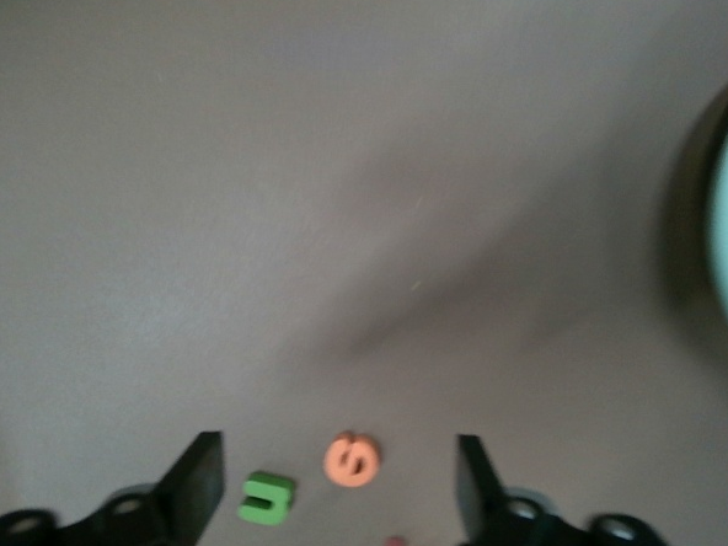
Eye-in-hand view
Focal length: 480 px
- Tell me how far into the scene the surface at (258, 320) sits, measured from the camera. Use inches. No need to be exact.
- I'd estimate 9 inches.
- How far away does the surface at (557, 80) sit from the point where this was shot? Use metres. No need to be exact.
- Looks like 0.22 metres.
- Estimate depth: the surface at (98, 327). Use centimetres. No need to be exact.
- Maybe 24 centimetres.
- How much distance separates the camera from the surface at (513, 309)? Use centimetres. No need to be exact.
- Approximately 23 centimetres.
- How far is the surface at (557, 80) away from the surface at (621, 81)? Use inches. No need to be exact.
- Around 1 inch.
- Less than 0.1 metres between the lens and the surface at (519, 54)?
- no
